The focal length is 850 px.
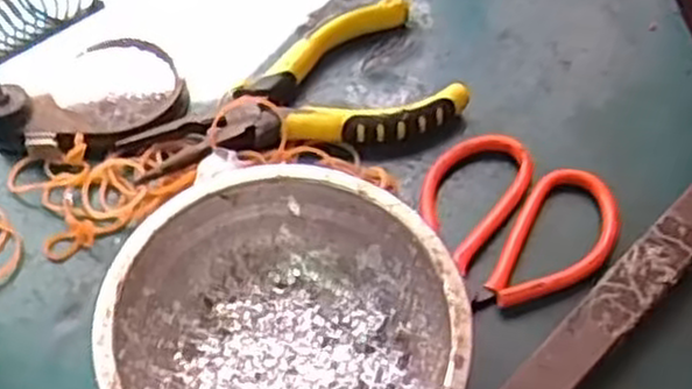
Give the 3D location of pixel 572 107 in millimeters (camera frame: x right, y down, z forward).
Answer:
(104, -39, 405)

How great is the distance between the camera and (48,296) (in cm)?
34.3

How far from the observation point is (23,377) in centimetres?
32.0

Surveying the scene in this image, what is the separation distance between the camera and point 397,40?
0.427 m

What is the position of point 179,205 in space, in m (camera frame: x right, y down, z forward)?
(-0.062, 0.004, 0.315)

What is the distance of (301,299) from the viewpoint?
13.23 inches

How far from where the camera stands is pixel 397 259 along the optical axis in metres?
0.322

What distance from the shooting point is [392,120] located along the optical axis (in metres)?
0.380

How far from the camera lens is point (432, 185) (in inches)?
14.71

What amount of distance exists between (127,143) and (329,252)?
0.110 meters

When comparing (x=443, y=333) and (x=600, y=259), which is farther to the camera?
(x=600, y=259)

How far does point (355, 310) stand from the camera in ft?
1.095

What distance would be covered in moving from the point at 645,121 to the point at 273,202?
0.182 meters

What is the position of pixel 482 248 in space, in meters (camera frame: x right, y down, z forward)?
(0.057, 0.023, 0.357)

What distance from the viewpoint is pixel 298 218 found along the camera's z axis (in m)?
0.335

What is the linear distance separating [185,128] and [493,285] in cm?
15.2

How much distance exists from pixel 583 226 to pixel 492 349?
0.076m

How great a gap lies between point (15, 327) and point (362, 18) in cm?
21.6

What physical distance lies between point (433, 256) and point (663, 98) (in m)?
0.165
